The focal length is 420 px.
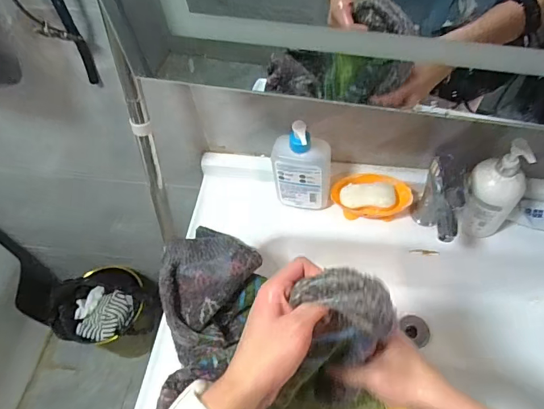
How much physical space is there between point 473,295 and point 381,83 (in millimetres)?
435

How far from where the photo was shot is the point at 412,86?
60.0 centimetres

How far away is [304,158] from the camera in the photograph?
62.1 cm

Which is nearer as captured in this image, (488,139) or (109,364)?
(488,139)

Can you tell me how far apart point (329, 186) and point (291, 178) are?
7.9 cm

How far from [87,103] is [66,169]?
0.40 m

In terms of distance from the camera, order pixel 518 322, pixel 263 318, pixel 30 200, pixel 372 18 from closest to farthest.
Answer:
pixel 263 318 < pixel 372 18 < pixel 518 322 < pixel 30 200

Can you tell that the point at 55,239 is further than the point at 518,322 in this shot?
Yes

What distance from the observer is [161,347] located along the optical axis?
24.64 inches

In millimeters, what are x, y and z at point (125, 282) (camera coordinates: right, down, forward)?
(-416, 222, 1245)

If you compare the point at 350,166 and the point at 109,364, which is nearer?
the point at 350,166

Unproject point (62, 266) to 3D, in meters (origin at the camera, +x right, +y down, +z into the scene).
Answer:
(-0.591, 0.175, 1.247)

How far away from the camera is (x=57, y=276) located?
125.0cm

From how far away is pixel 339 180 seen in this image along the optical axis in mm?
718

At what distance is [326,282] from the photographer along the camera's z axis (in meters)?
0.33

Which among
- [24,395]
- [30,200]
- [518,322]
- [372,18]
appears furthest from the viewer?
[24,395]

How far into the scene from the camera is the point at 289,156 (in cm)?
62.6

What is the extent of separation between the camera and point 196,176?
82.5cm

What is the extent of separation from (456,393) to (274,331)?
0.17 meters

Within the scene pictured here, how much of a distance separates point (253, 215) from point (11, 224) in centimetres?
75.5

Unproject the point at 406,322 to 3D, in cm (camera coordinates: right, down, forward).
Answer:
(24.5, 21.3, 75.5)

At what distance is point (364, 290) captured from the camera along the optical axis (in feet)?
1.12

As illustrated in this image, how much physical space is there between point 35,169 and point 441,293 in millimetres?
958
